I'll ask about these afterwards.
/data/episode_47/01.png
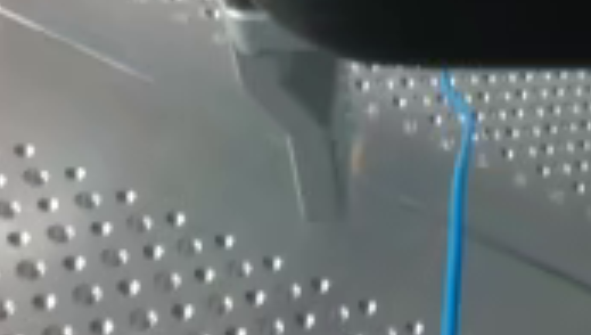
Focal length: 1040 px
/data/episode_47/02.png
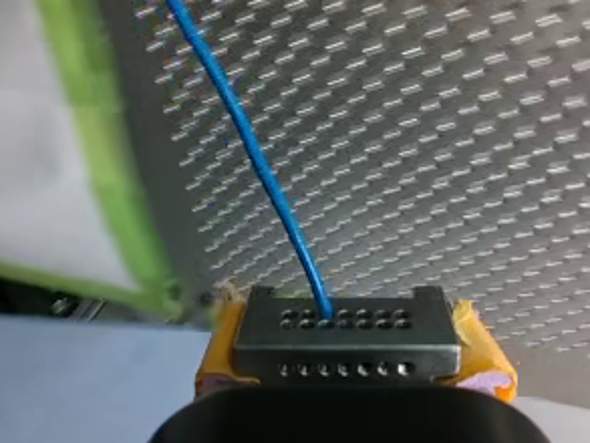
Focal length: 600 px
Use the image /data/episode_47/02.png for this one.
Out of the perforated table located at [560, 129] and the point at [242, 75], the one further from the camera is the point at [242, 75].
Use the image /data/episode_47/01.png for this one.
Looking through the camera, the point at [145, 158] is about four hundred twenty-two millimetres away.
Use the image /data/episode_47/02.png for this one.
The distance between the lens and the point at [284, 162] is three hundred seventy-nine millimetres.
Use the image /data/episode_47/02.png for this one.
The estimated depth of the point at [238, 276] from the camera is four hundred seventy-six millimetres.
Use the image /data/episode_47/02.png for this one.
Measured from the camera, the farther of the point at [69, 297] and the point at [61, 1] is the point at [69, 297].
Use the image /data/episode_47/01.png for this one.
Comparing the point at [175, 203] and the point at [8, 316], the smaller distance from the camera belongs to the point at [8, 316].
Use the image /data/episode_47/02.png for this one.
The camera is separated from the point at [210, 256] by four hundred seventy-one millimetres.
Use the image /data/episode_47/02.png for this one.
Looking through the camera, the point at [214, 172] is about four hundred seven millimetres away.
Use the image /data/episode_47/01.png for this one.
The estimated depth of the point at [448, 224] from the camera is four hundred fifty-one millimetres.
